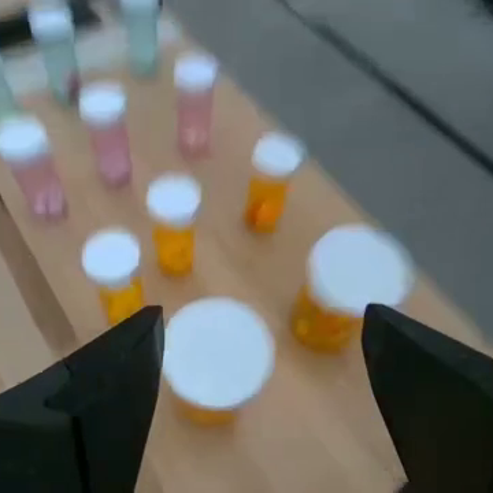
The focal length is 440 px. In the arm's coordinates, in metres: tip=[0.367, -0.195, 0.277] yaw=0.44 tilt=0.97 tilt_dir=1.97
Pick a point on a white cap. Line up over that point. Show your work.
White cap: pixel (219, 355)
Going straight down, the gripper lands at: (239, 407)
Error right in the image ≈ -0.007 m
Error up in the image ≈ 0.020 m
Image right, in the arm's axes = (cos(yaw), sin(yaw)) = (cos(0.44), sin(0.44)) = (0.905, 0.426)
Image up, in the arm's axes = (-sin(yaw), cos(yaw)) = (-0.426, 0.905)
Move = error right × image right + error up × image up = -0.007 × (0.905, 0.426) + 0.020 × (-0.426, 0.905) = (-0.015, 0.015) m
New position = tip + move = (0.367, -0.195) + (-0.015, 0.015) = (0.352, -0.180) m
Distance to move = √((-0.015)² + 0.015²) = 0.021 m
Lined up to begin with (within 0.02 m)? 0.021 ≥ 0.02, so no
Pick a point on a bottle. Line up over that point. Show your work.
Bottle: pixel (21, 134)
Going straight down, the gripper lands at: (239, 407)
Error right in the image ≈ -0.113 m
Error up in the image ≈ 0.134 m
Image right, in the arm's axes = (cos(yaw), sin(yaw)) = (cos(0.44), sin(0.44)) = (0.905, 0.426)
Image up, in the arm's axes = (-sin(yaw), cos(yaw)) = (-0.426, 0.905)
Move = error right × image right + error up × image up = -0.113 × (0.905, 0.426) + 0.134 × (-0.426, 0.905) = (-0.159, 0.073) m
New position = tip + move = (0.367, -0.195) + (-0.159, 0.073) = (0.208, -0.122) m
Distance to move = √((-0.159)² + 0.073²) = 0.175 m
Lined up to begin with (within 0.02 m)? 0.175 ≥ 0.02, so no
